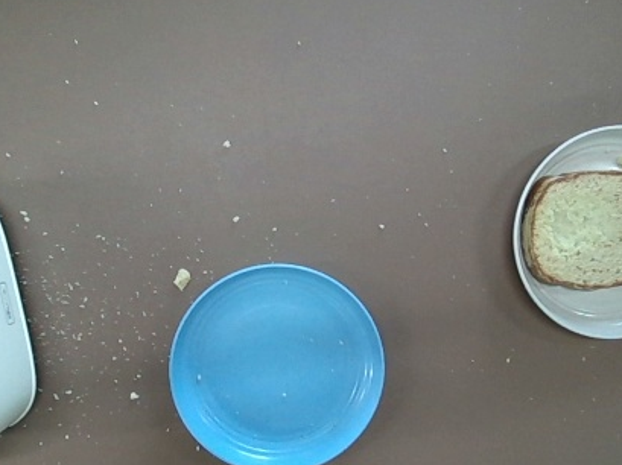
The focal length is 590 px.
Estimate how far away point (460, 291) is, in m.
0.565
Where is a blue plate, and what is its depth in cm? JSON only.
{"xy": [277, 354], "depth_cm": 55.8}
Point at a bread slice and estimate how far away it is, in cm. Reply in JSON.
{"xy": [598, 227], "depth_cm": 54.1}
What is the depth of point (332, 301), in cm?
54.7
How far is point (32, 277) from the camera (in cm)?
54.7
